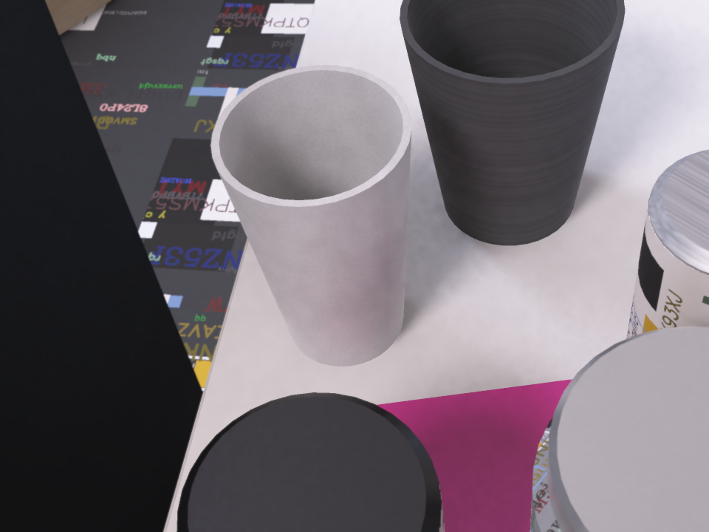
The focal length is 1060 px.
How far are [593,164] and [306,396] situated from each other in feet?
0.83

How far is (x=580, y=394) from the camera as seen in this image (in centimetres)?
26.4

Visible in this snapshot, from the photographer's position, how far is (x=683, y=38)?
0.56 meters

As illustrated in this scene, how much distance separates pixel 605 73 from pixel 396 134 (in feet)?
0.29

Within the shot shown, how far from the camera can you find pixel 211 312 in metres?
1.27

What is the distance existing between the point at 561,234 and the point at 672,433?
237mm

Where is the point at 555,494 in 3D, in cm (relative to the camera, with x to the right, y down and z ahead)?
(4.8, 5.4, 25.1)

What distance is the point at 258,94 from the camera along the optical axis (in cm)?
39.9

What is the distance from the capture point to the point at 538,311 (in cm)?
45.8

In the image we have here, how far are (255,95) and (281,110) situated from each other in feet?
0.05

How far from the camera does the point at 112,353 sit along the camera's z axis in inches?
32.30

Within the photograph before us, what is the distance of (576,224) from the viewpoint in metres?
0.49

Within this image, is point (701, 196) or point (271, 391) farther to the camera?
point (271, 391)

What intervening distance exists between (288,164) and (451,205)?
90 millimetres

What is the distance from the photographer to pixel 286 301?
42.0cm

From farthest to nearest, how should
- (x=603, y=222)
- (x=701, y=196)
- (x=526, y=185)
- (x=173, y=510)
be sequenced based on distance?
(x=603, y=222) > (x=526, y=185) > (x=173, y=510) > (x=701, y=196)

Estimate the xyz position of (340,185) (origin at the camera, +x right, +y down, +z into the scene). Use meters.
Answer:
(-0.006, -0.034, 0.440)

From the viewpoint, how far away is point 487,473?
410 mm

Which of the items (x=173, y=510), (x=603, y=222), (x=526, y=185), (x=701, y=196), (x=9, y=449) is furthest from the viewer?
(x=9, y=449)

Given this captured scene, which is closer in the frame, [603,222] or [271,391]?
[271,391]

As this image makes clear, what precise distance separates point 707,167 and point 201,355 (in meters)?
0.97

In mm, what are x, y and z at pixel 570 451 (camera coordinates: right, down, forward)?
(52, 45, 254)

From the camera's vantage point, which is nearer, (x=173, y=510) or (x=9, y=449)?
(x=173, y=510)
